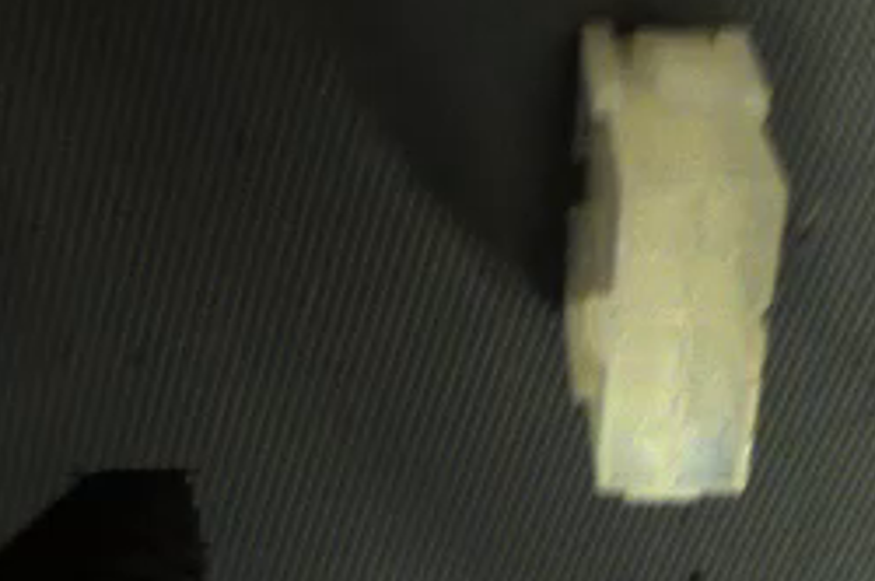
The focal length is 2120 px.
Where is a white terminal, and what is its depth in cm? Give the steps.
Position in the image: (684, 215)
Endpoints: (661, 503), (690, 32)
Apparent span = √((690 - 661)² + (503 - 32)²) = 472 px
Physical span ≈ 3.5 cm
Depth = focal length · physical span / apparent span = 2120 · 3.5 / 472 = 15.7 cm
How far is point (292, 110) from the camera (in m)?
0.160
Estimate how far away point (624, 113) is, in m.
0.151
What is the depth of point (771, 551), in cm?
18.4
